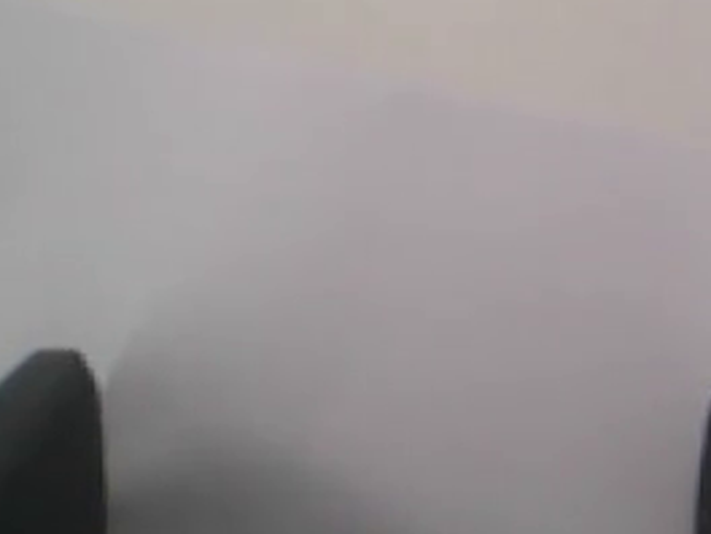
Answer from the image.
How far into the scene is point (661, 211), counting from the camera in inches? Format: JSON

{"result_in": 5.3}

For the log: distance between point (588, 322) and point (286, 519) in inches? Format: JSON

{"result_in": 1.4}

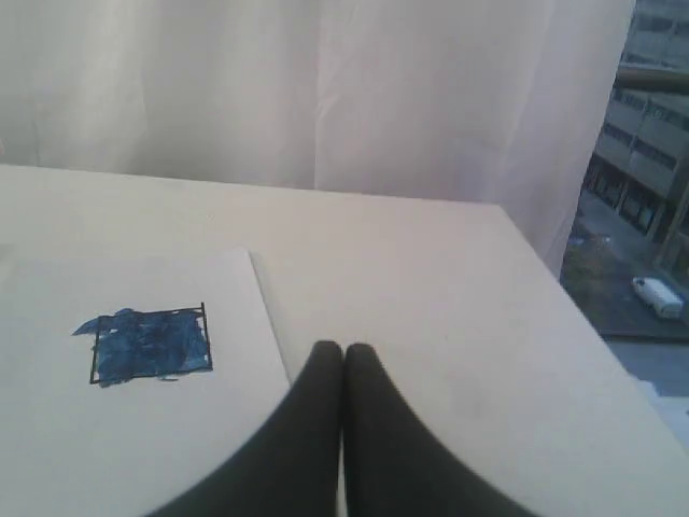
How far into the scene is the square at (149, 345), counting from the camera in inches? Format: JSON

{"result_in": 17.0}

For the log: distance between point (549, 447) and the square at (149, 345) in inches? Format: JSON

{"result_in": 12.3}

